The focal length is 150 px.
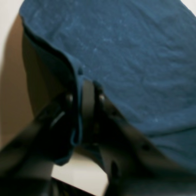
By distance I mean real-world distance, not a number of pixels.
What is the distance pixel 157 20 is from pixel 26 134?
277 millimetres

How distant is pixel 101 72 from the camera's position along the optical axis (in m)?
0.207

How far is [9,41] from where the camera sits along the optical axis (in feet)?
0.553

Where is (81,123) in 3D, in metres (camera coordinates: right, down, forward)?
(-0.011, 0.016, 0.097)

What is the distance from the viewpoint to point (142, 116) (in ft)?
0.761

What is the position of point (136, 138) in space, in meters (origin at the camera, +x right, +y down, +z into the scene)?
(0.017, 0.018, 0.070)

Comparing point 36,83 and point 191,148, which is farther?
point 191,148

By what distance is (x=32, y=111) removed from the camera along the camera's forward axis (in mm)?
174

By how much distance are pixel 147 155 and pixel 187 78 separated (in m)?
0.270

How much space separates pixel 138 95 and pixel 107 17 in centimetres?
12.2

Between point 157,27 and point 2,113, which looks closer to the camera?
point 2,113

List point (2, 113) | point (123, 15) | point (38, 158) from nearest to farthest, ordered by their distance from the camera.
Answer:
1. point (38, 158)
2. point (2, 113)
3. point (123, 15)

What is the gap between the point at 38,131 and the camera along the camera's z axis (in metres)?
0.068

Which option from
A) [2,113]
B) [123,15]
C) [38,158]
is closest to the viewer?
[38,158]

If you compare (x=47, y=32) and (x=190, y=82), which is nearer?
(x=47, y=32)

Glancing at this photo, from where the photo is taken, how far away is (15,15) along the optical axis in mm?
174

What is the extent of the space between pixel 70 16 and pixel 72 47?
4.1 cm

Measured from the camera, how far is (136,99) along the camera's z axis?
23.1 centimetres

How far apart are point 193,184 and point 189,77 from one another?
11.36 inches

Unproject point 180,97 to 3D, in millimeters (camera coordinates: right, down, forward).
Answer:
(142, -2, 275)

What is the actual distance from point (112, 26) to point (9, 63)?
151 millimetres

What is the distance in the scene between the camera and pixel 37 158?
2.52 inches

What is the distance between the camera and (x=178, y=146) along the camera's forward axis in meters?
0.256
